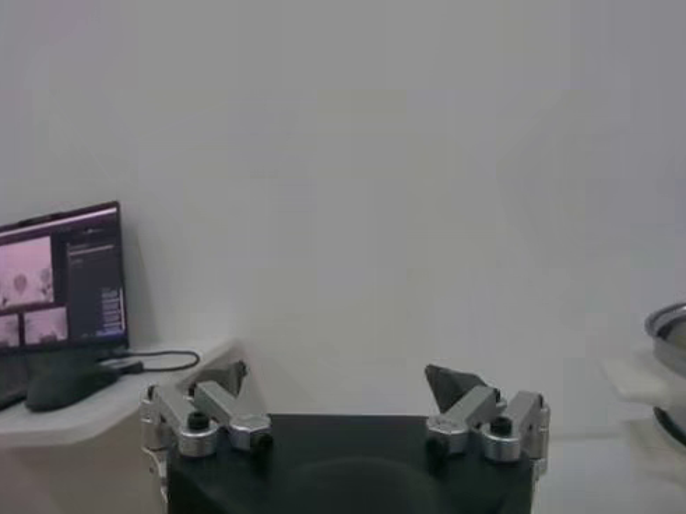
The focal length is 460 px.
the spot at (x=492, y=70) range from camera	66.7 cm
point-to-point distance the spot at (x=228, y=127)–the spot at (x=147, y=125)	15.8 cm
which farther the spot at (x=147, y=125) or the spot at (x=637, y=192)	the spot at (x=147, y=125)
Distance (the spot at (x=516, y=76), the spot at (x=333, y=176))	29.8 cm
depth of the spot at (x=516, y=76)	66.1 cm
